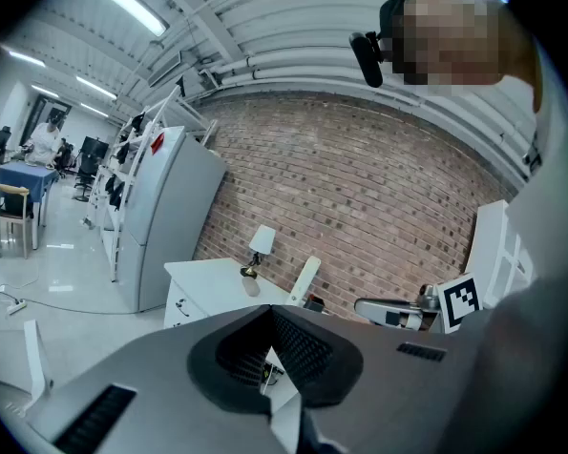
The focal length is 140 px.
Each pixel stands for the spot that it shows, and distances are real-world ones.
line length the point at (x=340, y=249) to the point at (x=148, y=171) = 148.5 centimetres
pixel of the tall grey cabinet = (x=166, y=218)
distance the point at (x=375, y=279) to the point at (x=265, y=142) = 144.2 centimetres
